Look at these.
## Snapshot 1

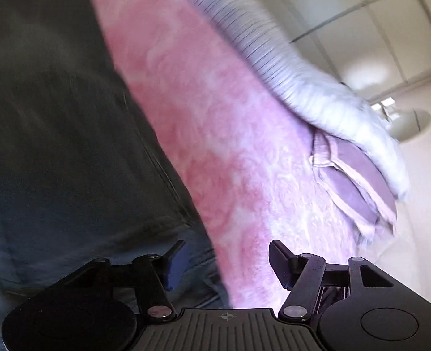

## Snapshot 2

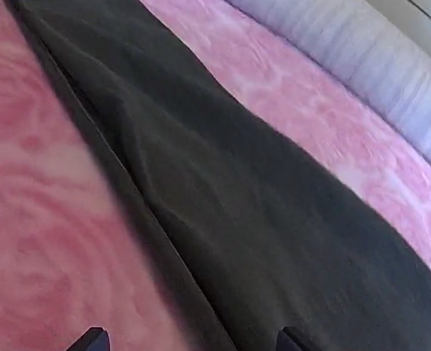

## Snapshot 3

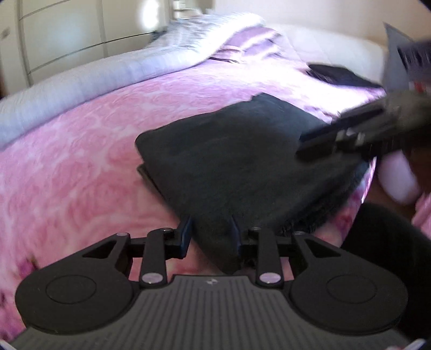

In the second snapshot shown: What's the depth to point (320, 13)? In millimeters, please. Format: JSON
{"estimate_mm": 663}

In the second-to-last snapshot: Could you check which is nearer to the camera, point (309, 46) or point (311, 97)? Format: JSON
{"estimate": "point (311, 97)"}

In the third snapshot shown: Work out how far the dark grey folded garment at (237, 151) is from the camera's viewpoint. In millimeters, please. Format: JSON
{"estimate_mm": 219}

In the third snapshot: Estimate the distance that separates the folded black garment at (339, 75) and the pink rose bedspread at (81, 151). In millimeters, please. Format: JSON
{"estimate_mm": 928}

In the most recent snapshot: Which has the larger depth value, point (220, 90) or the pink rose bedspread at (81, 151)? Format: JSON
{"estimate": "point (220, 90)"}

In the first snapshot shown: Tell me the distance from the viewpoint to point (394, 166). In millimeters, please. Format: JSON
{"estimate_mm": 602}

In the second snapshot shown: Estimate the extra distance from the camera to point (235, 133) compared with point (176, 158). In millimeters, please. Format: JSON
{"estimate_mm": 56}

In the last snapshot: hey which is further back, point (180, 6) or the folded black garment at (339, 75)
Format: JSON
{"estimate": "point (180, 6)"}

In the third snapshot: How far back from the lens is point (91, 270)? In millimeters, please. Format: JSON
{"estimate_mm": 57}

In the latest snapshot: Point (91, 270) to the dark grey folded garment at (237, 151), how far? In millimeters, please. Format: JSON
{"estimate_mm": 187}

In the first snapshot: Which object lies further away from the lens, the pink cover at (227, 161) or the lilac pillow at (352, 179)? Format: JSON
{"estimate": "lilac pillow"}

